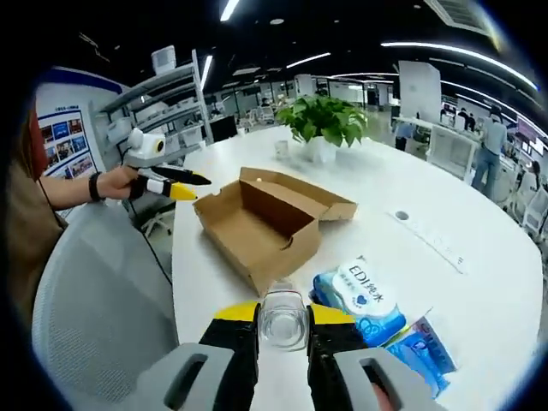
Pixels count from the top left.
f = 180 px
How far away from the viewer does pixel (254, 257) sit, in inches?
14.9 inches
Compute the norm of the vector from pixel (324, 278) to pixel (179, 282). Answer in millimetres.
316 millimetres
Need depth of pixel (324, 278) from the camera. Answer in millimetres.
262 millimetres
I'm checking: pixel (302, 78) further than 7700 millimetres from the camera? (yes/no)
no
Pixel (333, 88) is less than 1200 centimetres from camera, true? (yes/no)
yes
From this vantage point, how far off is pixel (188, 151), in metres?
1.967 metres
